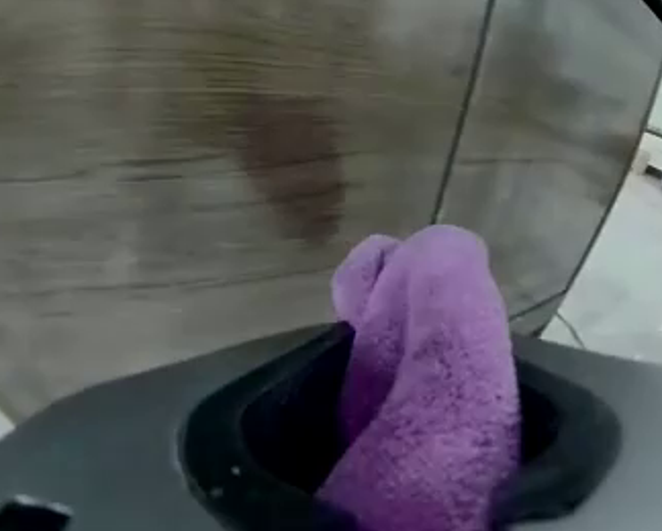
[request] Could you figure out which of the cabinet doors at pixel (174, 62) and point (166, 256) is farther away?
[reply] Point (166, 256).
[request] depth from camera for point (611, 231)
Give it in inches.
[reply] 43.2 in.
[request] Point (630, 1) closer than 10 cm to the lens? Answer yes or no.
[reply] No.
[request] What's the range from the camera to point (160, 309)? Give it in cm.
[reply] 19.6 cm.
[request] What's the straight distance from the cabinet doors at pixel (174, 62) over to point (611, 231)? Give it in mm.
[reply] 1687 mm.
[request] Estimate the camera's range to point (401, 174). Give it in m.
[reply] 0.193 m.
